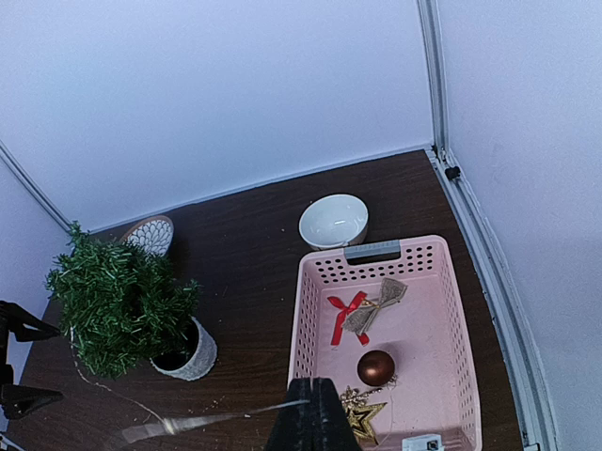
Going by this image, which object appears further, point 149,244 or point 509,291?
point 149,244

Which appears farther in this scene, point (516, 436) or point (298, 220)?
point (298, 220)

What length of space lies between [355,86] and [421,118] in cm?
17.3

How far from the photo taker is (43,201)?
82.0 cm

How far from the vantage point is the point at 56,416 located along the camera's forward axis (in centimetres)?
45.8

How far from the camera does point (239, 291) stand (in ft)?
1.85

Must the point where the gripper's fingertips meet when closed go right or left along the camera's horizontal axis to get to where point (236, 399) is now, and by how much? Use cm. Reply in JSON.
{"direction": "left", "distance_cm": 10.6}

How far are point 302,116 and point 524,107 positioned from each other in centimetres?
46.6

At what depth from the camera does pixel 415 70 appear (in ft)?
1.91

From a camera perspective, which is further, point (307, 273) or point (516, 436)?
point (307, 273)

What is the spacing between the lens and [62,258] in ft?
0.96

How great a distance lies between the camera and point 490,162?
17.99 inches

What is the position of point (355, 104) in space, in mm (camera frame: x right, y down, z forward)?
(105, -254, 647)

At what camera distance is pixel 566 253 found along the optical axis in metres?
0.27

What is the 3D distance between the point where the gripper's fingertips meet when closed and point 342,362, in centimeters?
35.8

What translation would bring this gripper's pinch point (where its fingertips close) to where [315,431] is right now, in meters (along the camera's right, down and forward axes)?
(0.001, -0.003, -0.025)

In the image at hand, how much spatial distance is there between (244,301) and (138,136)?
1.597 feet

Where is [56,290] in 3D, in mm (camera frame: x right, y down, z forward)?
(-295, 80, 292)

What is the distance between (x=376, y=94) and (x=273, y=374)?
0.57 metres

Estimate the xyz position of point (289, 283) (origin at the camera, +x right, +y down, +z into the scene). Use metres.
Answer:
(-0.029, 0.104, 0.545)

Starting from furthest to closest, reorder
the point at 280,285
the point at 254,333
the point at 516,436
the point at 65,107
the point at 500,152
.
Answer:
the point at 65,107 > the point at 280,285 > the point at 254,333 > the point at 500,152 > the point at 516,436

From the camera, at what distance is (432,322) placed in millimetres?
414

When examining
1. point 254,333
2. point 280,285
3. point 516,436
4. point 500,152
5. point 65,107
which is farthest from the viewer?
point 65,107

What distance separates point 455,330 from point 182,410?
42.8 cm

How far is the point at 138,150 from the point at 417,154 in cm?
67.6

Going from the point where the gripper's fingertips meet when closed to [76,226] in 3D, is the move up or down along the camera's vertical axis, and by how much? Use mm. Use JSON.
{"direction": "up", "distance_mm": 50}

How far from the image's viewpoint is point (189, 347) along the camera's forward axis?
45.4 cm
